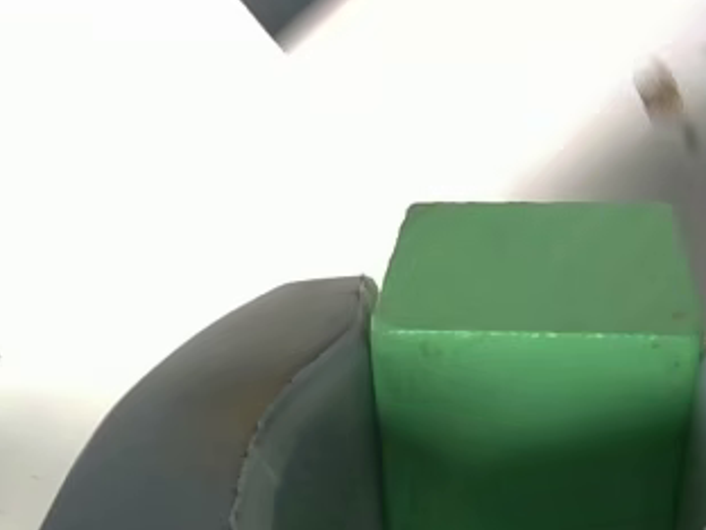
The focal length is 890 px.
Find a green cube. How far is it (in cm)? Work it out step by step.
Pixel: (535, 327)
Opposite edges: (376, 390), (693, 390)
Apparent span = 693 - 376 = 317 px
True span ~ 3.6 cm
Distance from the camera = focal length * true span / apparent span = 890 * 3.6 / 317 = 10.1 cm
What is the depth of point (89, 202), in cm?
28.2
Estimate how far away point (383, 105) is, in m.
0.26
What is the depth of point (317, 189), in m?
0.27
